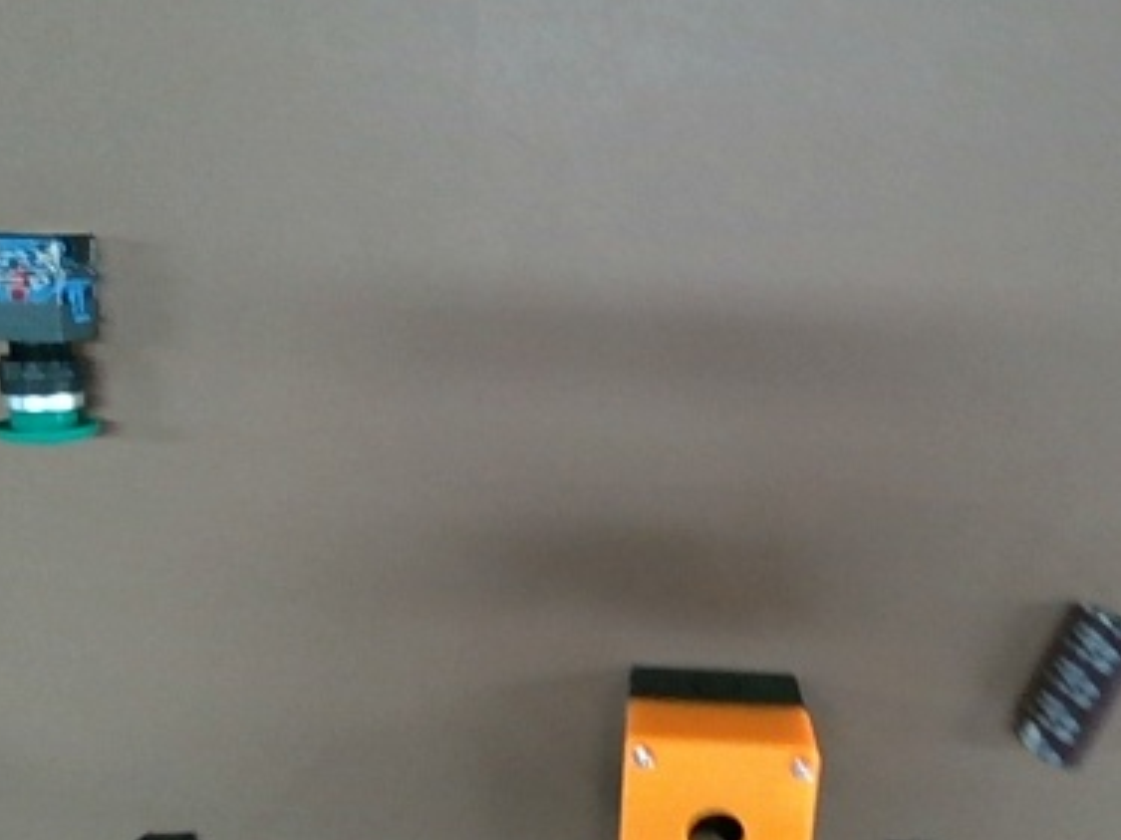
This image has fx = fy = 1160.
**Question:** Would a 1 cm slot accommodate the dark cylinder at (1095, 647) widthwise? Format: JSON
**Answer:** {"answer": false}

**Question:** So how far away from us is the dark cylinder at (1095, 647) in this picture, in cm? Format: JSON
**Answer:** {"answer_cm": 46.0}

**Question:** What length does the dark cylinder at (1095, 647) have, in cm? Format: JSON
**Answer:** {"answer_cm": 6.7}

